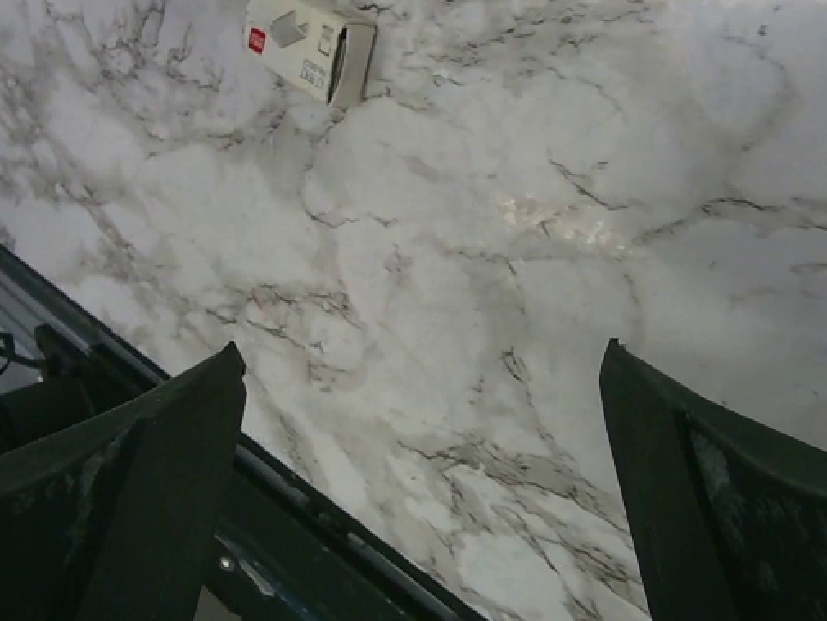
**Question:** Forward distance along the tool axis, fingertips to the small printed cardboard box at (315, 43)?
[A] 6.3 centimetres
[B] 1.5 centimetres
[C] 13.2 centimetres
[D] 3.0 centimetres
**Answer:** [C]

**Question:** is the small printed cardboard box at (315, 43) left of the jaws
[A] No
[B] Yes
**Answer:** [B]

